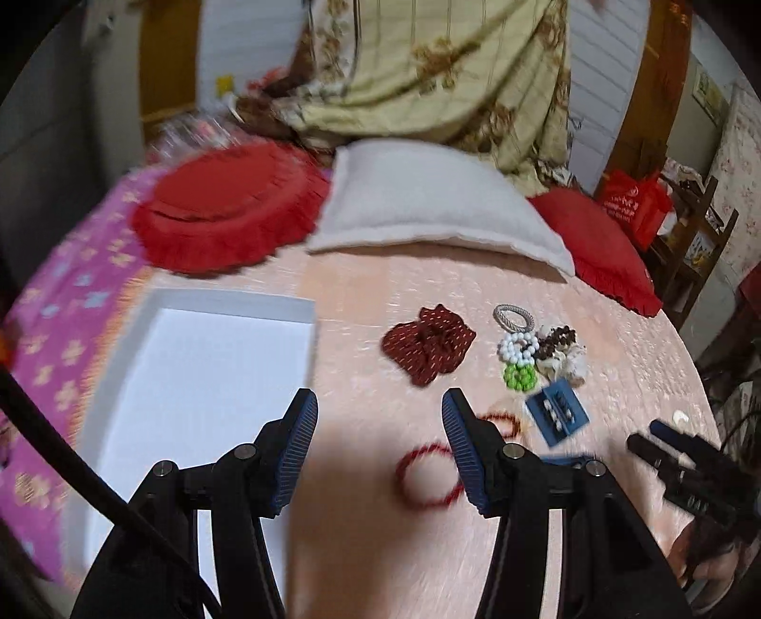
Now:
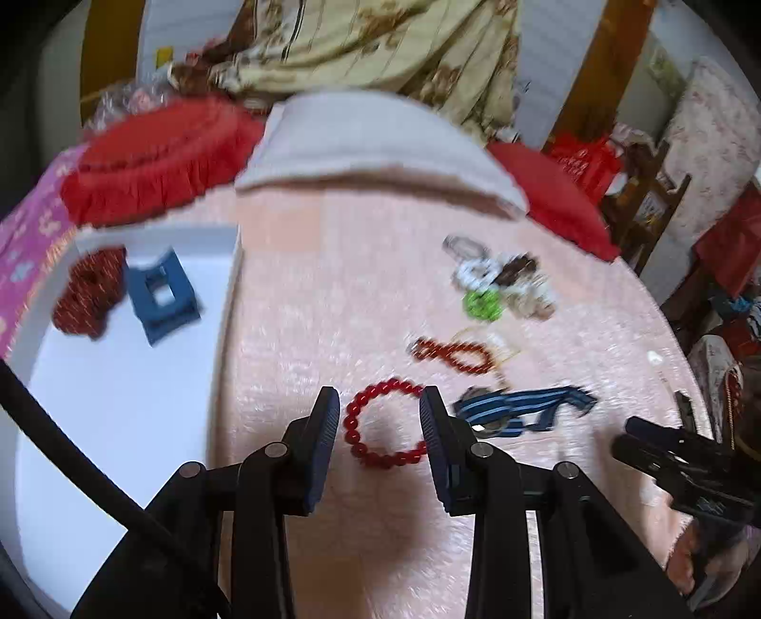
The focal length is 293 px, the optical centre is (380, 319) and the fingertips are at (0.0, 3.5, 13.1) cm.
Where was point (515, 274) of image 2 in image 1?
[552, 347]
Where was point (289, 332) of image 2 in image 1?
[357, 397]
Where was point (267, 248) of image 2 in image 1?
[337, 316]
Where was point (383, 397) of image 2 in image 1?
[427, 456]
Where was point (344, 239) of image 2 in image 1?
[406, 308]
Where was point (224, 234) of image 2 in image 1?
[302, 307]
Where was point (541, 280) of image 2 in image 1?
[575, 352]
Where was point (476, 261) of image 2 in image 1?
[519, 333]
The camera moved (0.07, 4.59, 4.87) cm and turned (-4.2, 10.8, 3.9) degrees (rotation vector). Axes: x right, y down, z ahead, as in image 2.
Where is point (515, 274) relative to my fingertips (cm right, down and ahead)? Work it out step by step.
Same point in image 1: (552, 347)
Lens distortion: too large to triangulate
Estimated depth ≈ 29.4 cm
Right of the camera ≈ 14.8 cm
Down from the camera ≈ -5.0 cm
Offset = (right, down, depth) − fingertips = (14.8, -5.0, 29.4) − (0.0, 3.5, 13.1) = (14.8, -8.5, 16.3) cm
Between the fingers? no
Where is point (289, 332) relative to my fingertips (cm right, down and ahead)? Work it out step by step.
Same point in image 1: (357, 397)
Lens distortion: small
With the camera's turn undone = (357, 397) rotated by (4.2, -10.8, -3.9) degrees = (306, 380)
Shift in y = 380 − 332 = 48 px
Pixels from centre = 380 − 319 = 61 px
Depth = (focal length × move down − pixels from centre × move ahead) ÷ shift = (293 × 4.59 − 61 × 4.87) ÷ 48 = (1344.87 − 297.07) ÷ 48 = 1047.8 ÷ 48 = 21.8 cm
Right of the camera ≈ -7.0 cm
Down from the camera ≈ 1.0 cm
Offset = (right, down, depth) − fingertips = (-7.0, 1.0, 21.8) − (0.0, 3.5, 13.1) = (-7.0, -2.5, 8.7) cm
Between the fingers? no
